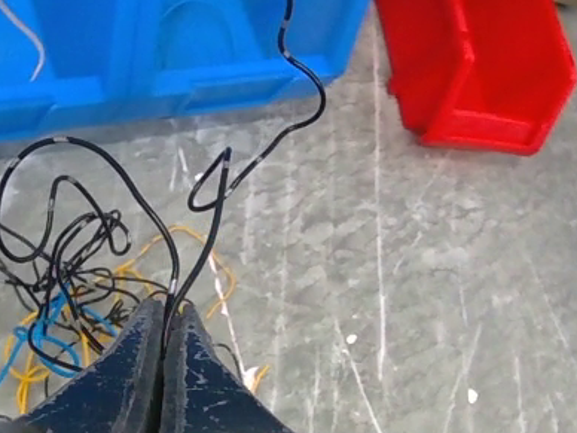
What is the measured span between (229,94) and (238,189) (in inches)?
2.51

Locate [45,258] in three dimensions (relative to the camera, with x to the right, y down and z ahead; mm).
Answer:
(-130, 22, 330)

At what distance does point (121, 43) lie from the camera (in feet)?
0.994

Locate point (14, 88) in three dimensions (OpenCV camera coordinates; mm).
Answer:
(-131, -61, 293)

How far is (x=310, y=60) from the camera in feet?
1.329

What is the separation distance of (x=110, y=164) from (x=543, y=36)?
0.360m

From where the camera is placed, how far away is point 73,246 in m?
0.341

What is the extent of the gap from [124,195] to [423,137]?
9.06 inches

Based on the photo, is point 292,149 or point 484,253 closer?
point 292,149

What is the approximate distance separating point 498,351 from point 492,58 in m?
0.247

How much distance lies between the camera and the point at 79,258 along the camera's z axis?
340 mm

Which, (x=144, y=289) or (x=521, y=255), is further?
(x=521, y=255)

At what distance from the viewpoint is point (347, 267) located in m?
0.441

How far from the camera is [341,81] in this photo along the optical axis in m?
0.498

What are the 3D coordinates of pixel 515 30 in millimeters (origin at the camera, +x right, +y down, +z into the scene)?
(182, -151, 557)

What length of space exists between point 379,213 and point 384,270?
1.66 inches

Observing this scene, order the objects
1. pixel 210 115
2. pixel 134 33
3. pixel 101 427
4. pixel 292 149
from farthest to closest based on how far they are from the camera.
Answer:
pixel 292 149, pixel 210 115, pixel 134 33, pixel 101 427

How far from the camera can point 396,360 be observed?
1.438 feet

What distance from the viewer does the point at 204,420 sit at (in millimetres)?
79

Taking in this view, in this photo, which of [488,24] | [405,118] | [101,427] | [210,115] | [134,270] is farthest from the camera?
[488,24]

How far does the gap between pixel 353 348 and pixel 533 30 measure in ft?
0.993

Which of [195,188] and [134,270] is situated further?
[195,188]

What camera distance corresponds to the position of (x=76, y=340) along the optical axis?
325 mm
